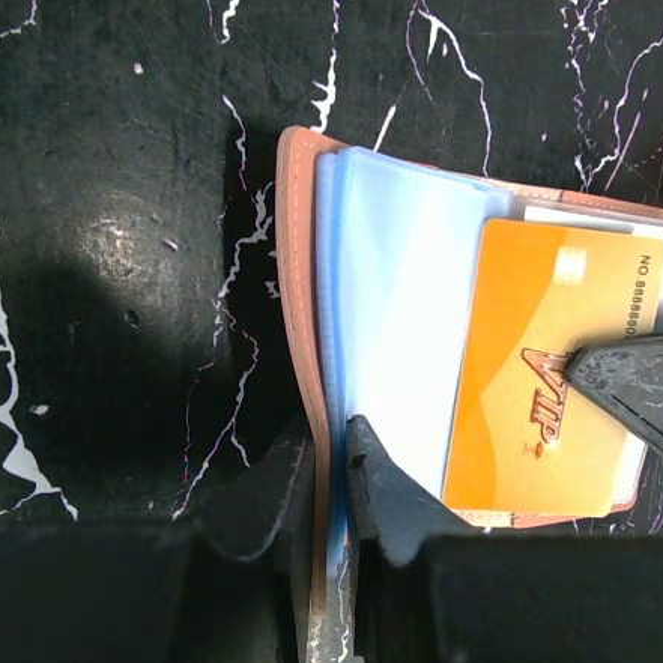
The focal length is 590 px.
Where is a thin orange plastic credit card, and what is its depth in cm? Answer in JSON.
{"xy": [535, 448], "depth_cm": 17.2}
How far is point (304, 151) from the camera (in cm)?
12.6
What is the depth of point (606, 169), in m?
0.19
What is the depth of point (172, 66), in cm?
11.7
